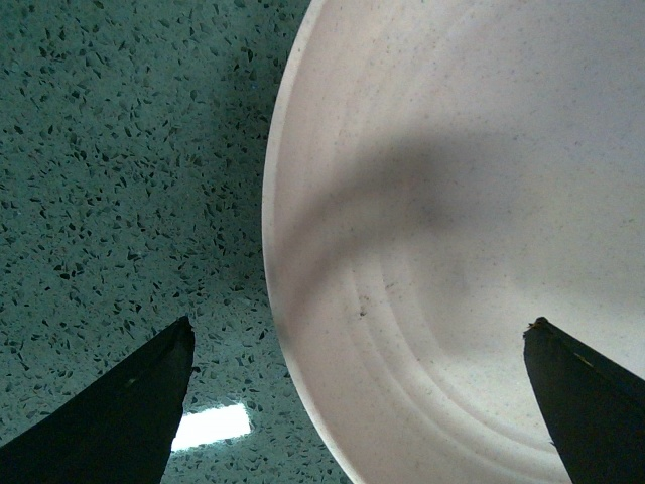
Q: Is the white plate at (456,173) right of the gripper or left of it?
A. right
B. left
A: A
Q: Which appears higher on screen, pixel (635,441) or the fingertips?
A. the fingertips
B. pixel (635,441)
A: A
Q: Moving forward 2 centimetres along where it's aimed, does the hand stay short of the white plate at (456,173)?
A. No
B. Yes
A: B
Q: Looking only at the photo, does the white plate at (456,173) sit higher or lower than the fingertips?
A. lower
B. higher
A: B
